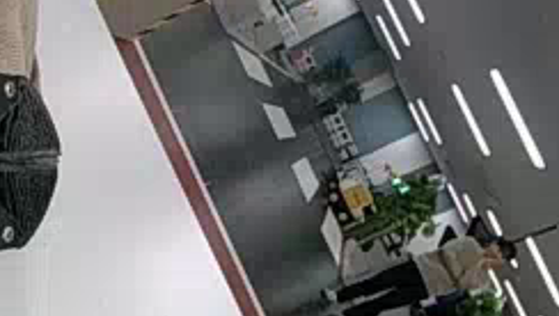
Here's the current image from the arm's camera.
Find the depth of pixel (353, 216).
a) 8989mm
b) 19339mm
a)
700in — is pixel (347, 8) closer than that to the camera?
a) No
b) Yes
b)
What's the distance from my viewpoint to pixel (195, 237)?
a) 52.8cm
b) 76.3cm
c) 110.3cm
a)
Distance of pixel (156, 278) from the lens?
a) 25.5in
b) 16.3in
b)
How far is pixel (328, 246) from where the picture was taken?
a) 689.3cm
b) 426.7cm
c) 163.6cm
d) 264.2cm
a)
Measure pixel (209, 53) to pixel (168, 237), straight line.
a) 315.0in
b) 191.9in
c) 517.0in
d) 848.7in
b)
